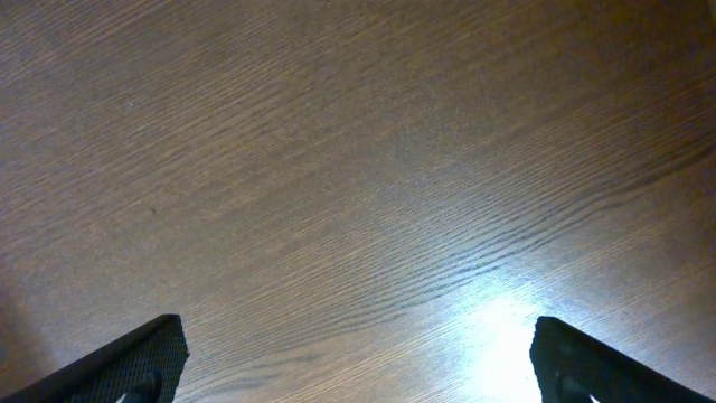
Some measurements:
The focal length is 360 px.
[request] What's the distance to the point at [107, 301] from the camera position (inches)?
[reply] 10.7 in
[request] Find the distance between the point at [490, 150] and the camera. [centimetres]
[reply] 26.9 cm
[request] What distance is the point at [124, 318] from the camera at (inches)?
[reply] 10.8 in
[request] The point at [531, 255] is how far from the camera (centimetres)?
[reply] 28.6 cm
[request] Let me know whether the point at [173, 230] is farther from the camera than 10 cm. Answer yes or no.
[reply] yes
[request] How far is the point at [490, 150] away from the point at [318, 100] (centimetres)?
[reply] 13.2 cm
